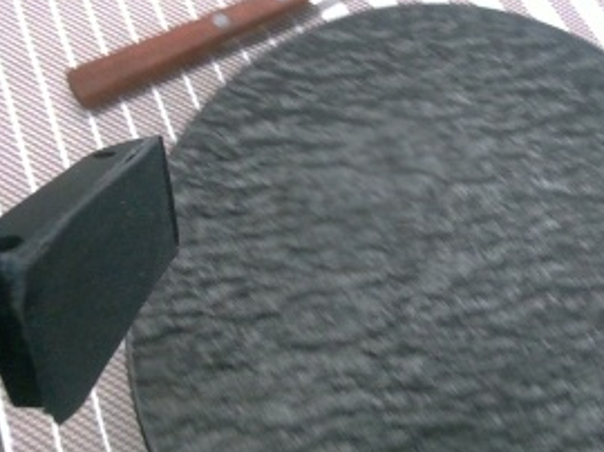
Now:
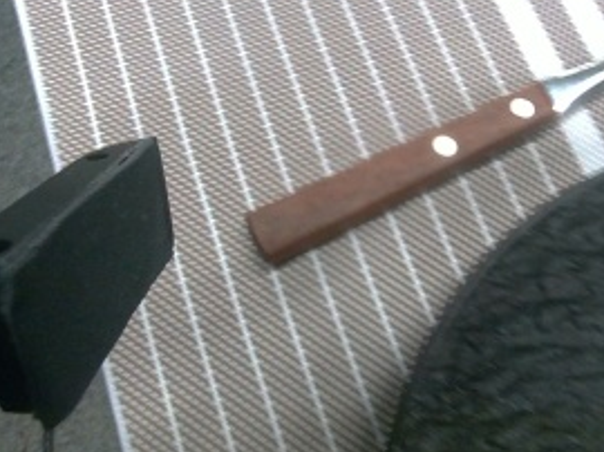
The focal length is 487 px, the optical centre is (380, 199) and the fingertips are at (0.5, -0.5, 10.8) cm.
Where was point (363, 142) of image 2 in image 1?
[162, 14]
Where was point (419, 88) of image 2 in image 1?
out of view
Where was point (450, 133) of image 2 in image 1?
[228, 11]
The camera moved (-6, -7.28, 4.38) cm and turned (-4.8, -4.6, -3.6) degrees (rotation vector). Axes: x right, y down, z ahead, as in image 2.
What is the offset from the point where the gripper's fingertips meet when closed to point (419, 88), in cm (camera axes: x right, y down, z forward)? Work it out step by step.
Same point in image 1: out of view, so can't triangulate
Depth: about 15.8 cm
Right of the camera = (x - centre x) * depth / focal length = (419 - 380) * 15.8 / 487 = 1.3 cm
Down from the camera = (y - centre y) * depth / focal length = (88 - 199) * 15.8 / 487 = -3.6 cm
Offset = (right, down, depth) - fingertips = (1.3, -3.6, 15.8) - (0.5, -0.5, 10.8) = (0.8, -3.1, 5.0) cm
Is that point where the fingertips would close? no
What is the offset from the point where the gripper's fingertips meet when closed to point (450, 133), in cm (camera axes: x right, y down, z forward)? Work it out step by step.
Same point in image 1: (228, 11)
Lens distortion: small
With the camera's turn undone = (228, 11) rotated by (4.8, 4.6, 3.6) degrees = (279, -41)
Shift in y = -41 - 133 = -174 px
Pixels from centre = -41 - 199 = -240 px
Depth = (focal length * move down - pixels from centre * move ahead) / shift = (487 * (-7.28) - (-240) * 4.38) / (-174) = (-3545.36 - (-1051.2)) / (-174) = -2494.16 / (-174) = 14.3 cm
Right of the camera = (x - centre x) * depth / focal length = (450 - 380) * 14.3 / 487 = 2.1 cm
Down from the camera = (y - centre y) * depth / focal length = (133 - 199) * 14.3 / 487 = -1.9 cm
Offset = (right, down, depth) - fingertips = (2.1, -1.9, 14.3) - (0.5, -0.5, 10.8) = (1.6, -1.4, 3.5) cm
Is that point where the fingertips would close? no
